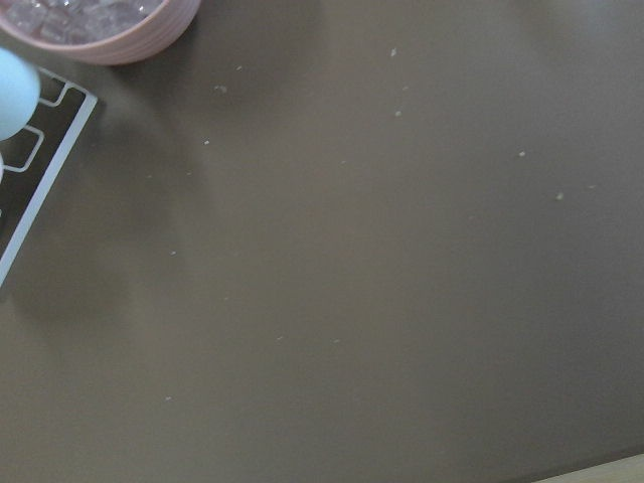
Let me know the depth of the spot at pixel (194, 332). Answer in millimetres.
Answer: About 428 millimetres from the camera.
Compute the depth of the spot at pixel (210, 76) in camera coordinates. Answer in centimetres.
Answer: Close to 45.1 centimetres.
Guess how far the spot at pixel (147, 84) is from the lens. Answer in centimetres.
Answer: Roughly 45.7 centimetres from the viewpoint.
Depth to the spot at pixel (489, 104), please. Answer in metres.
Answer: I'd say 0.420 metres.
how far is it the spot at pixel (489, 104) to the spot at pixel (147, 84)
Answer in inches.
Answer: About 12.8 inches apart.
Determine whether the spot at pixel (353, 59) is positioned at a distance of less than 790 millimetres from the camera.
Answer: yes
